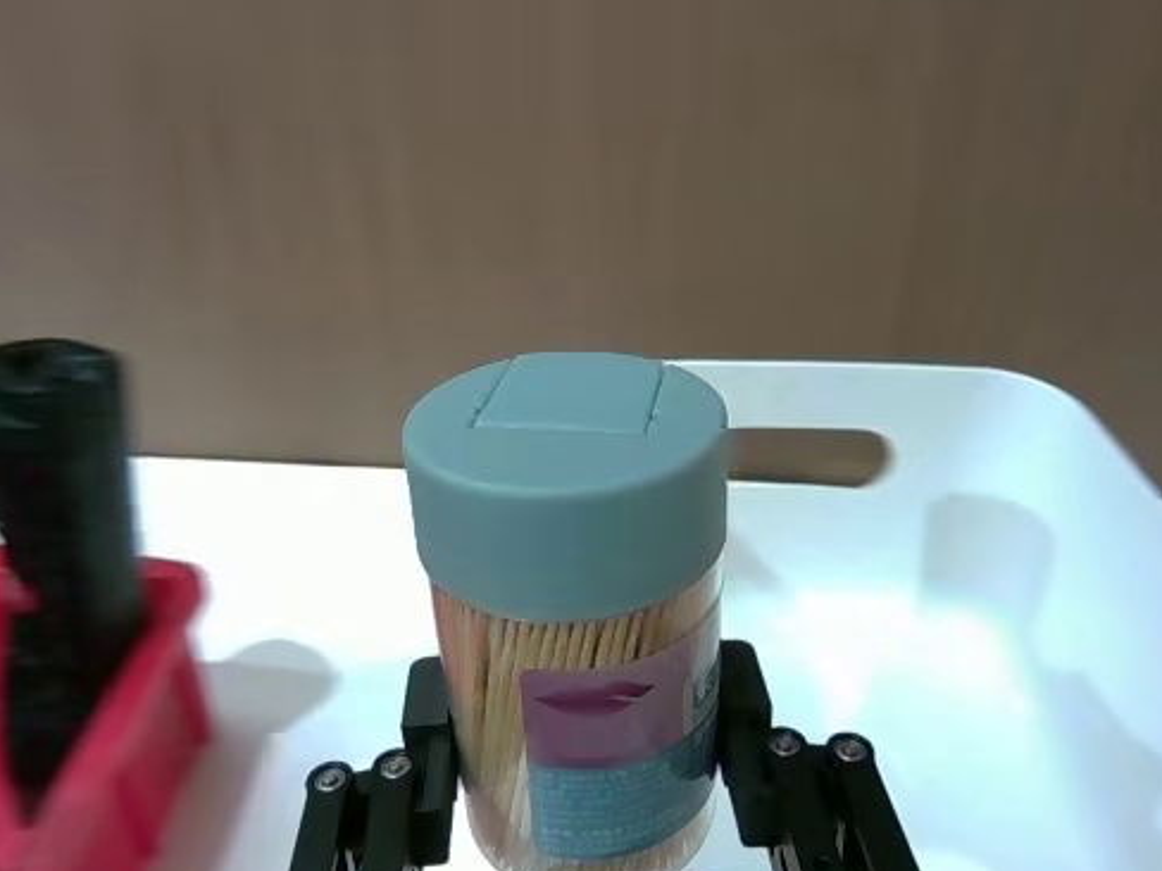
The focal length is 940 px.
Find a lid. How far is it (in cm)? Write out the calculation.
Pixel: (563, 472)
Opposite edges: (410, 486), (725, 486)
Size in the image = 725 - 410 = 315 px
True size ~ 4.2 cm
Depth = focal length * true size / size in the image = 940 * 4.2 / 315 = 12.5 cm
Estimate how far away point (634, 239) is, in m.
0.440
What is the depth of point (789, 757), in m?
0.137
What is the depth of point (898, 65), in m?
0.390
